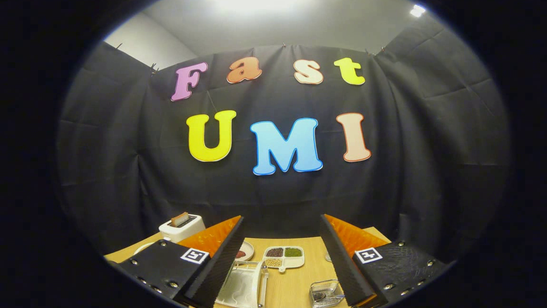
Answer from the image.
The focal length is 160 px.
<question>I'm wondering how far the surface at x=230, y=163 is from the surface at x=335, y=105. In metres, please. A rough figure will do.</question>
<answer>0.66 metres.</answer>
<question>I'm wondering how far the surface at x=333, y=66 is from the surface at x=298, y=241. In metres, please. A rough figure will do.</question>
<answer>1.13 metres.</answer>
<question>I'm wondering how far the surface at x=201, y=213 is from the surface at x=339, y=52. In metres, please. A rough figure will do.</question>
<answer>1.48 metres.</answer>
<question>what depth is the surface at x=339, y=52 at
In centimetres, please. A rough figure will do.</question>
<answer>78 centimetres.</answer>
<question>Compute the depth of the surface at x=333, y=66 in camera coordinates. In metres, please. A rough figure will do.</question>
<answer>0.77 metres.</answer>
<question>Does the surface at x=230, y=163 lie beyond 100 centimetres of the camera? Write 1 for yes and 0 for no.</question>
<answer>0</answer>
